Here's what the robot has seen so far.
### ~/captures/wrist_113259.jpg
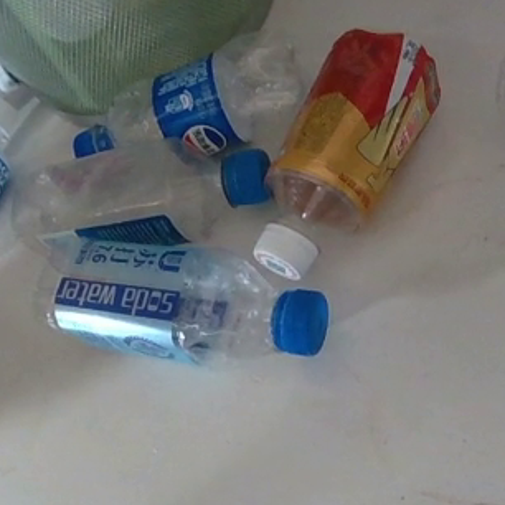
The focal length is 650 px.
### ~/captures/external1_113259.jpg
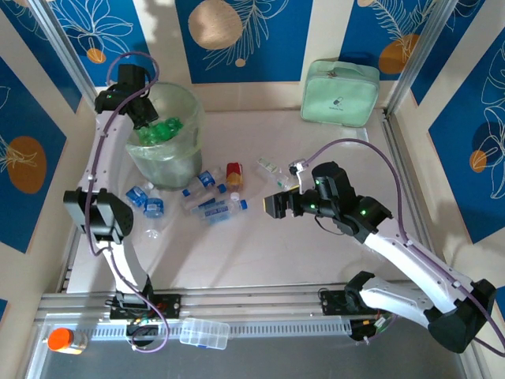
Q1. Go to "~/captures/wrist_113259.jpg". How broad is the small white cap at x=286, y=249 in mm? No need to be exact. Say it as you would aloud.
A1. twenty-nine millimetres

